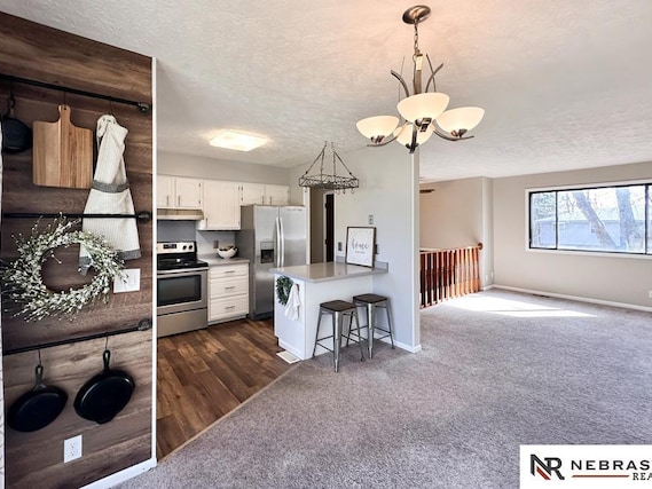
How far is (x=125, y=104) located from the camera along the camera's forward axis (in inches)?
70.6

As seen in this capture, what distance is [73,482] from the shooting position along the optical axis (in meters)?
1.65

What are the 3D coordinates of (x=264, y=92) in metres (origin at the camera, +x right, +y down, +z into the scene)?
(-0.47, -1.17, 2.40)

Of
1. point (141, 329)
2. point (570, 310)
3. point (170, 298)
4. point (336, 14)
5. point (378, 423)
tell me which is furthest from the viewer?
point (570, 310)

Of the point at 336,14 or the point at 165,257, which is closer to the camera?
the point at 336,14

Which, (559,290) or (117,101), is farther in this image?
(559,290)

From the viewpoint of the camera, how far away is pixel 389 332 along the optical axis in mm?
3844

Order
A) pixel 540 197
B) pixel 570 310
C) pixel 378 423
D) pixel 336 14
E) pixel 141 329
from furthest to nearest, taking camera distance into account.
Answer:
pixel 540 197
pixel 570 310
pixel 378 423
pixel 141 329
pixel 336 14

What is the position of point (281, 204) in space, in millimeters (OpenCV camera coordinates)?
(-772, -690, 5397)

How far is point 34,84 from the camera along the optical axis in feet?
4.99

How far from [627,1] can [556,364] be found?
10.2 feet

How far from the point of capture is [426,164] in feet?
17.4

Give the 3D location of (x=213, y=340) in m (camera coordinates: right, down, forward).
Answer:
(-1.40, 1.20, 3.90)

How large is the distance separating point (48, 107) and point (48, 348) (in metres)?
1.23

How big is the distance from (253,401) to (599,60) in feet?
11.2

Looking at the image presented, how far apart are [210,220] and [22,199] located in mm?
3157

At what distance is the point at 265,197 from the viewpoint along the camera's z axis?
5206 mm

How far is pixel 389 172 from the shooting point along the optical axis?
12.0 ft

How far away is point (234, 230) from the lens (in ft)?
16.6

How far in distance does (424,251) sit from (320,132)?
328 centimetres

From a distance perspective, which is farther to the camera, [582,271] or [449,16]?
[582,271]

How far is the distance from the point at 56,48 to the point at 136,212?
2.97 feet

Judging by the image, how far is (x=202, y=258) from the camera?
481 cm
